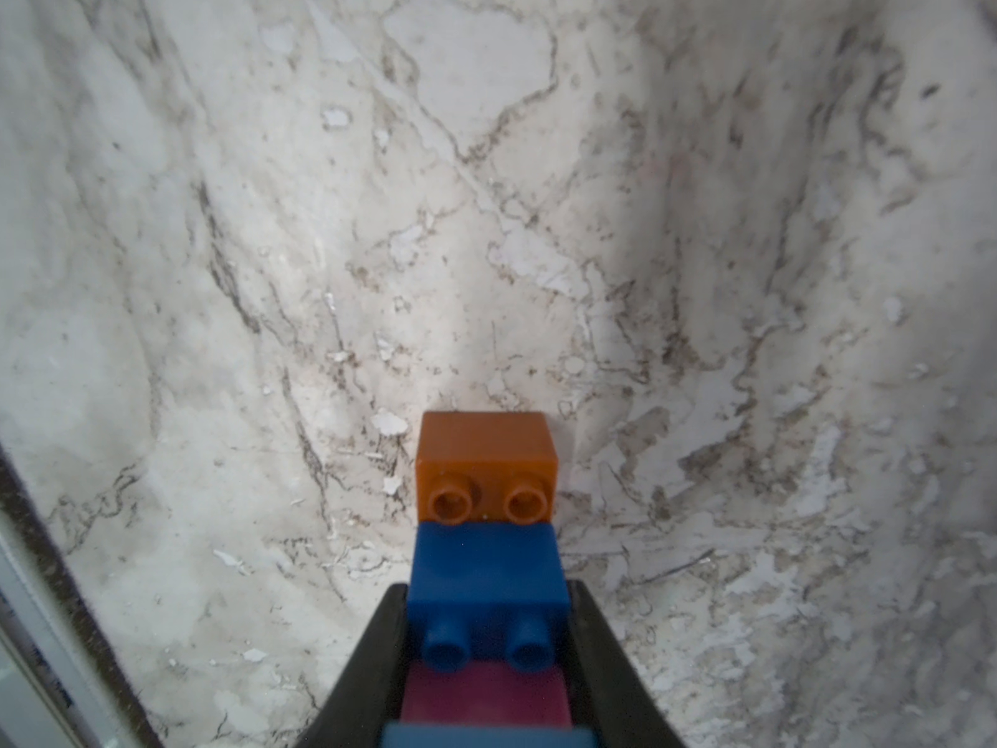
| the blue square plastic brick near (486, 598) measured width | 0.030 metres. |
